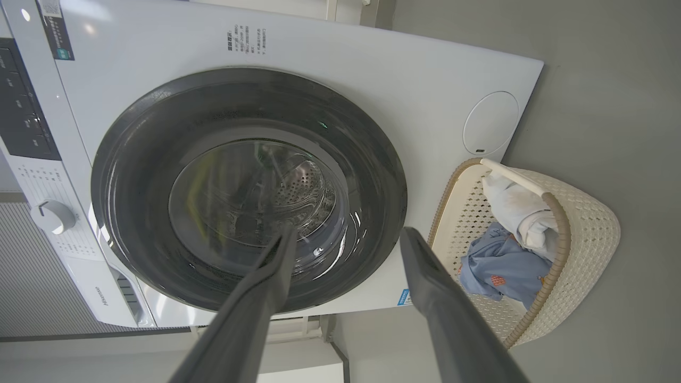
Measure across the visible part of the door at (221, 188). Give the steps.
Actual size: about 44.8 cm
Opposite edges: (92, 184), (406, 194)
Apparent size = sqrt((406 - 92)^2 + (194 - 184)^2) = 314 px
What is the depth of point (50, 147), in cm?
33.0
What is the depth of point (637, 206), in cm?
29.8
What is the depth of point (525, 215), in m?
0.342
